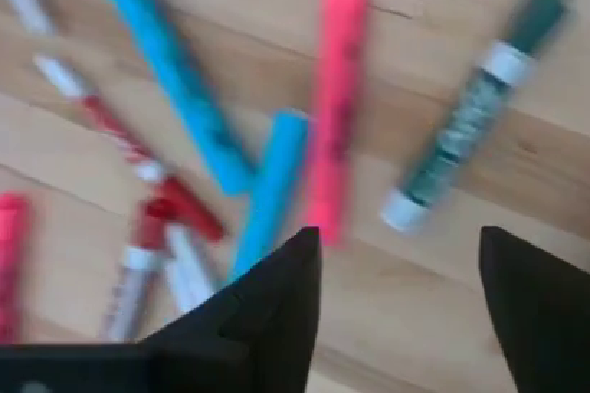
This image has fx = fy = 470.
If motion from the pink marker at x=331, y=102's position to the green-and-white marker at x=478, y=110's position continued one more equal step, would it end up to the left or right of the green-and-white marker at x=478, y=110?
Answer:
Right
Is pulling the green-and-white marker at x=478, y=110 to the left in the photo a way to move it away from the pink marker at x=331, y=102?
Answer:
No
